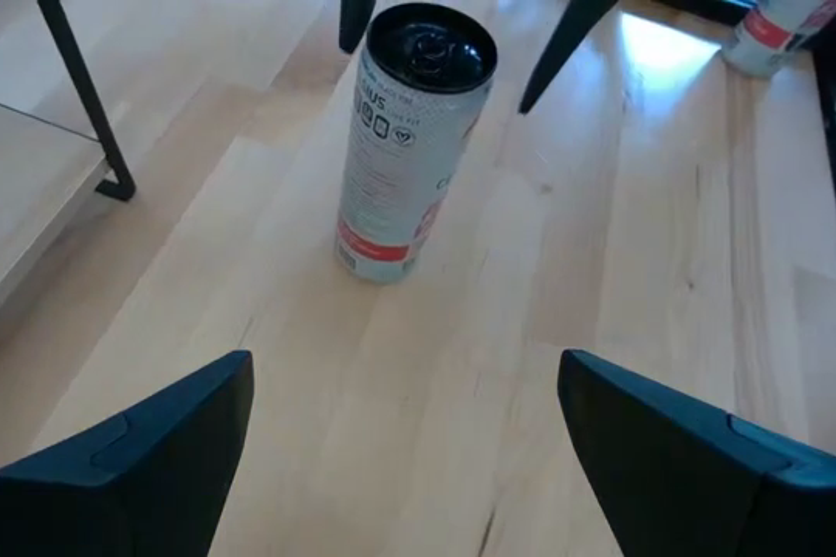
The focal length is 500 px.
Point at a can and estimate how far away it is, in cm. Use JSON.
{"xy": [428, 67], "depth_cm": 20.1}
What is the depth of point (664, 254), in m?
0.37
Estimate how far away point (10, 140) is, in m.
0.29
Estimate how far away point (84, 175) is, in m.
0.28
